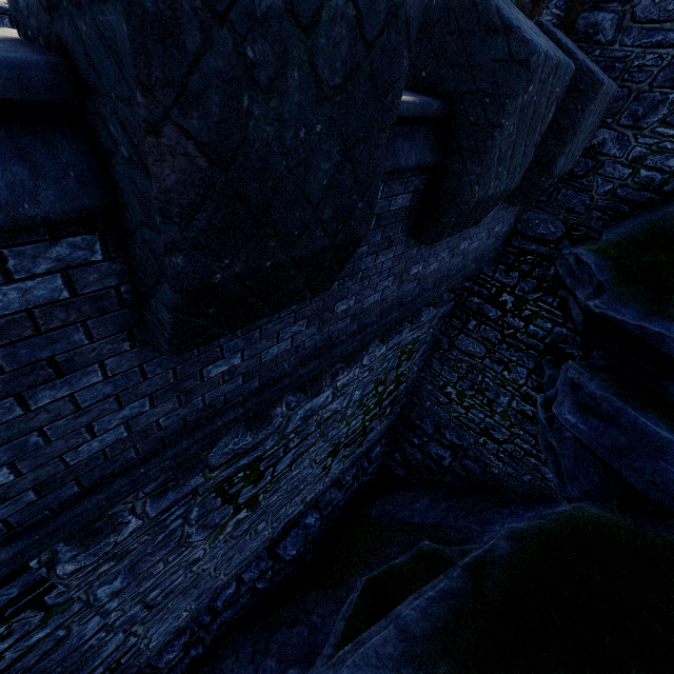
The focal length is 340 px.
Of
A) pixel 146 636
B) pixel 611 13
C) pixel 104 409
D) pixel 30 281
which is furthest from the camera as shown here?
pixel 146 636

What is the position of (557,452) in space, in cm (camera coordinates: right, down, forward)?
(367, 192, 561)

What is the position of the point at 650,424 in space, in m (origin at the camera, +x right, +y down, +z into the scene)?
(3.74, 1.05, 4.02)

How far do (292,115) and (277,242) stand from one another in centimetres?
55

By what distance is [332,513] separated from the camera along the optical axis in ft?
36.4

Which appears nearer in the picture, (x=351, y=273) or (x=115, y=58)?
(x=115, y=58)

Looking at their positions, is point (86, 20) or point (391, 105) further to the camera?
point (391, 105)

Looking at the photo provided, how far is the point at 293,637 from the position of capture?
834cm

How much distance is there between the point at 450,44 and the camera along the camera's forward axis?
9.68 ft

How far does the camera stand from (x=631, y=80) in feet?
18.3

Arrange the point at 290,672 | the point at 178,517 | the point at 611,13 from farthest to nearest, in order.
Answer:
the point at 290,672 > the point at 611,13 > the point at 178,517

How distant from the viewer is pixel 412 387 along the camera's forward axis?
38.0ft

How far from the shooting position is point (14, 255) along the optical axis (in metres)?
1.39

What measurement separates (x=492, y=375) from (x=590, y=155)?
5483mm

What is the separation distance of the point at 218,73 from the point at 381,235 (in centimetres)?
252

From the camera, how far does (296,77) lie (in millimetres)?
1300

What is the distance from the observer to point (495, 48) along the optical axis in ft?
9.04

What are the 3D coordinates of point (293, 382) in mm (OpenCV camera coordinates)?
(-524, 549, 4039)

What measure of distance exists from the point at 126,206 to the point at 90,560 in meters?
4.22

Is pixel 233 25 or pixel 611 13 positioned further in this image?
pixel 611 13

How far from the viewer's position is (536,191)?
5551 millimetres

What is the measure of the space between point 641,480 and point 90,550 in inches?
251

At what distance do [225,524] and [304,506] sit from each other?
13.3ft
